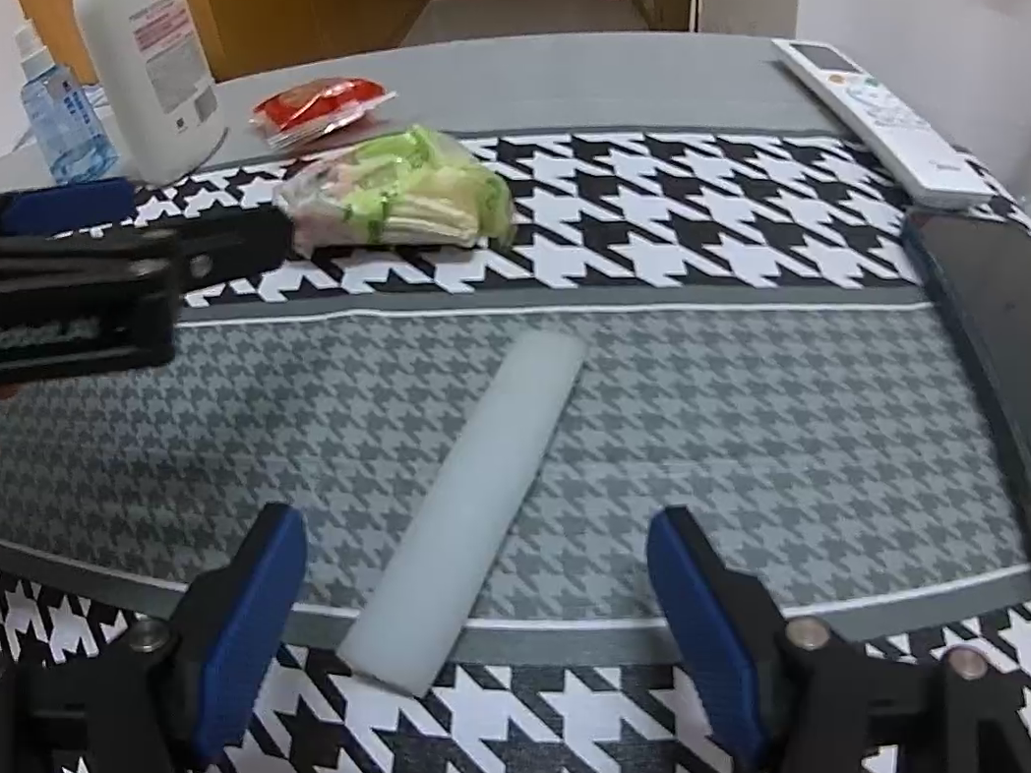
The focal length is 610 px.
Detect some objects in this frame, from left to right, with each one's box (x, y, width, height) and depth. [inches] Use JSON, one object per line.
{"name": "blue spray bottle", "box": [17, 20, 101, 165], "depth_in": 13.0}
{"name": "red snack packet", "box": [252, 78, 142, 72], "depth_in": 11.4}
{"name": "green snack package", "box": [274, 126, 240, 128], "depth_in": 8.3}
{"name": "white cylindrical stick", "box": [339, 330, 247, 365], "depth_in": 4.9}
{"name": "white remote control", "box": [773, 38, 220, 171], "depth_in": 8.1}

